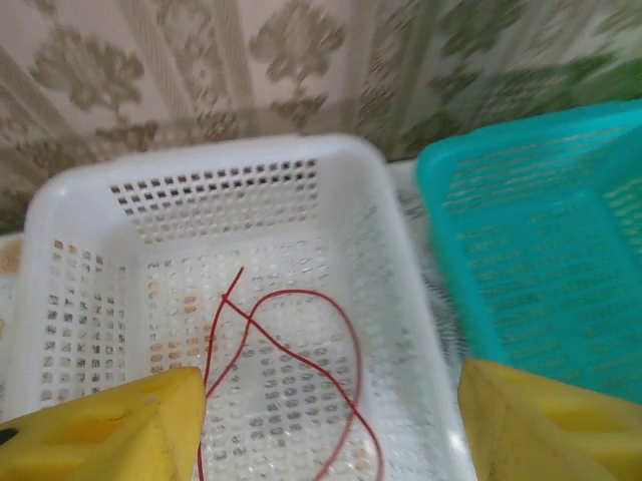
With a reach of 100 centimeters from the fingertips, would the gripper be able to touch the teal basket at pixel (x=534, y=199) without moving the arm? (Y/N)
Y
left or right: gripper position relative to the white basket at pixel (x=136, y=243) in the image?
right
